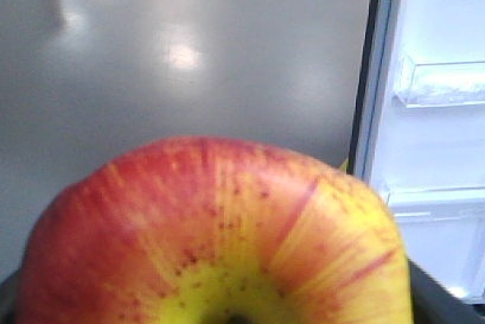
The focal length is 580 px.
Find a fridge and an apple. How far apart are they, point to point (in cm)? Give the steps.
Fridge: at (479, 139), depth ≈ 115.3 cm
Apple: at (212, 297), depth ≈ 8.9 cm
Gap in the image plane ≈ 50.0 cm
Depth gap = 115.3 − 8.9 = 106.4 cm
Straight-line distance = √(gap in the image plane² + depth gap²) = √(50.0² + 106.4²) = 117.6 cm
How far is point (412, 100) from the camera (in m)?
1.024
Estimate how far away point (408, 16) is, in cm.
98.9
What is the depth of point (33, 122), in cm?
227.7
